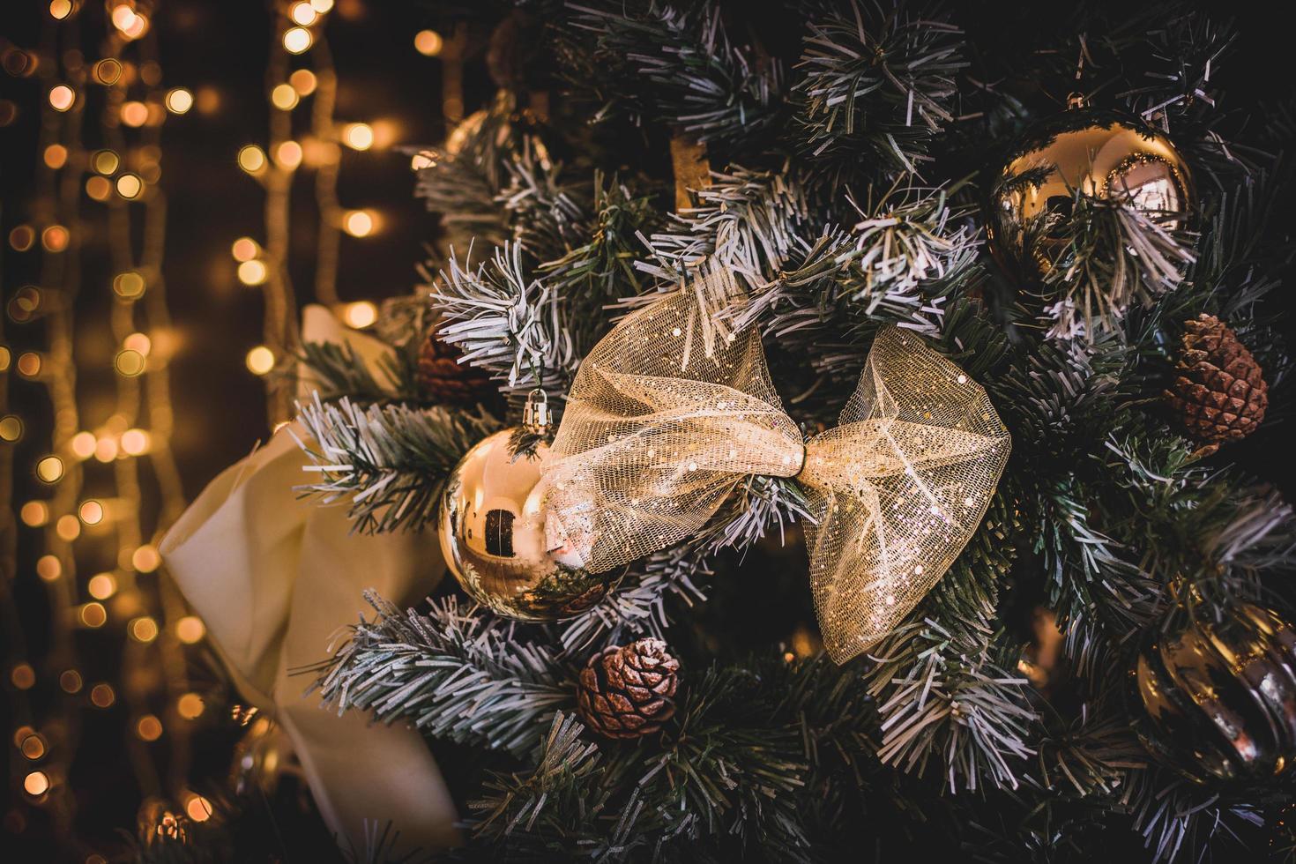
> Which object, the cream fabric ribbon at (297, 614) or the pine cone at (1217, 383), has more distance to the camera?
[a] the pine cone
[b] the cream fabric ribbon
[b] the cream fabric ribbon
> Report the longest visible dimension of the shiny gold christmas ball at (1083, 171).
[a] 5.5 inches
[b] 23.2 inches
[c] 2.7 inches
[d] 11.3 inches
[c] 2.7 inches
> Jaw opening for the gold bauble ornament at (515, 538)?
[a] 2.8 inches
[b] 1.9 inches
[a] 2.8 inches
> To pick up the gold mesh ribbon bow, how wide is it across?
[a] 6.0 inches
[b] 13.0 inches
[a] 6.0 inches
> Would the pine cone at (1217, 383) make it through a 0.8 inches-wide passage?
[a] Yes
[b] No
[b] No
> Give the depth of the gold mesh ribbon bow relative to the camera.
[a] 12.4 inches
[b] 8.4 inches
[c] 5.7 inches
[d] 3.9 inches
[a] 12.4 inches
